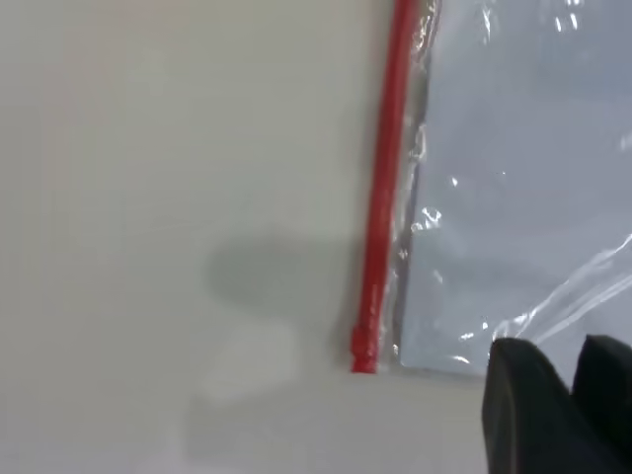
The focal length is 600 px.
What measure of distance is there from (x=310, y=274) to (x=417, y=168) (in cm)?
6.3

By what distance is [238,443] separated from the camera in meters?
0.249

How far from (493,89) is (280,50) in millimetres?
90

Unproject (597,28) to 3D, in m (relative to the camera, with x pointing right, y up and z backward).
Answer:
(0.115, 0.091, -0.256)

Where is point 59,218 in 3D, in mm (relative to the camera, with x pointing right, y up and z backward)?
(-110, 11, -254)

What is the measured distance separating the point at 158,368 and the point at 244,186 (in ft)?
0.275

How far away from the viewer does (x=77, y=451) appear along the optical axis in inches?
9.85

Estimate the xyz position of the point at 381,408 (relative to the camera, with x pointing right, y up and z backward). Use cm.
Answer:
(2.4, -6.7, -24.9)

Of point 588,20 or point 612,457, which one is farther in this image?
point 588,20

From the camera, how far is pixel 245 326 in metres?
0.251

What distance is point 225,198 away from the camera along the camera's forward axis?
0.254 m

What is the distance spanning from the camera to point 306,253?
25.2cm

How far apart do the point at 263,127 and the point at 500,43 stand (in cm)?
10.5

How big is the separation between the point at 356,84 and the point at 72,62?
120 mm

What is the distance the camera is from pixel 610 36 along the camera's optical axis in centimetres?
25.5

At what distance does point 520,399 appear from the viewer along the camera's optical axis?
10.2cm

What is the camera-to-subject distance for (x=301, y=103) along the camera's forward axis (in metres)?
0.256

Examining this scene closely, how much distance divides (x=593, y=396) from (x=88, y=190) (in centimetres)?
21.0

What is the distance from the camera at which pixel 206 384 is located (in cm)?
25.0

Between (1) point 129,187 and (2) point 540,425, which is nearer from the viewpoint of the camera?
(2) point 540,425
